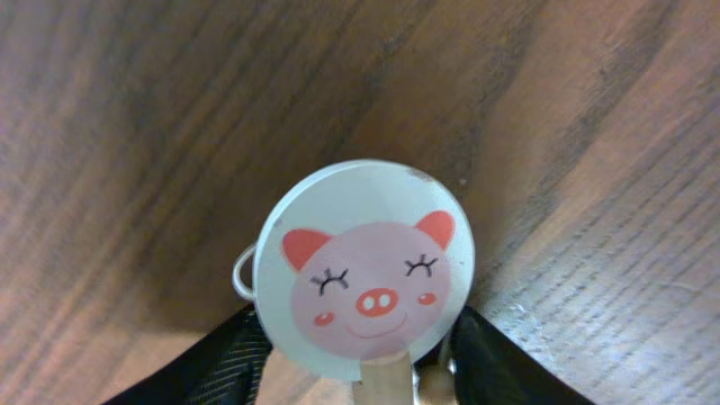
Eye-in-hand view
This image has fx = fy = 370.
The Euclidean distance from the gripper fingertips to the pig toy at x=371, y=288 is 2.1 cm.
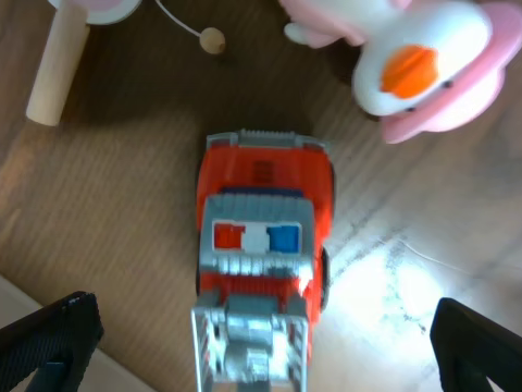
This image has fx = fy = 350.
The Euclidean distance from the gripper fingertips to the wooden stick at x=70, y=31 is 15.7 cm.
